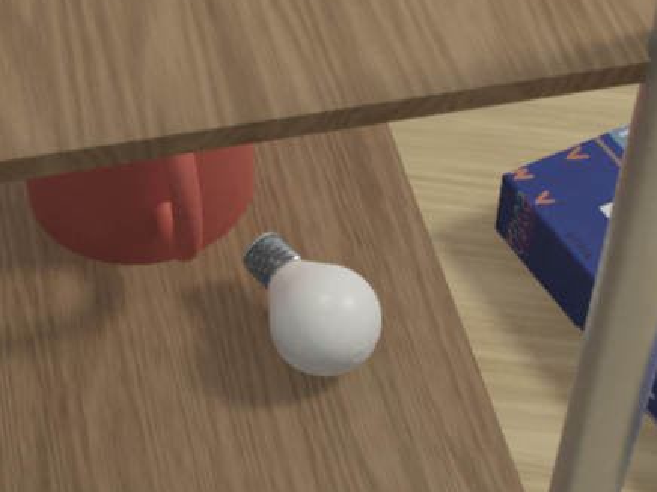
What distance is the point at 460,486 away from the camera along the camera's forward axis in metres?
0.51

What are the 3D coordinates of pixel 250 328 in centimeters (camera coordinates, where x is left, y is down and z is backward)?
(2.8, 2.9, -55.2)

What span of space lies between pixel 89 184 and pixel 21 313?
2.15 inches

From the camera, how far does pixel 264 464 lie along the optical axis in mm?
514

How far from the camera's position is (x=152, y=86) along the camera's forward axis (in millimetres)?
311

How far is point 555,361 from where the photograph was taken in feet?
1.81

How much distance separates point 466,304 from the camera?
1.863ft

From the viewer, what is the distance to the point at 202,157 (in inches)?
21.34

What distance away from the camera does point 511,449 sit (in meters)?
0.53

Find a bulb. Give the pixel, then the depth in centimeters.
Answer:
(314,309), 51.2 centimeters

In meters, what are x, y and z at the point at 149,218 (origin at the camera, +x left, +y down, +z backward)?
(0.064, -0.010, -0.553)

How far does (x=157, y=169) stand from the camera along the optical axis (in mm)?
535
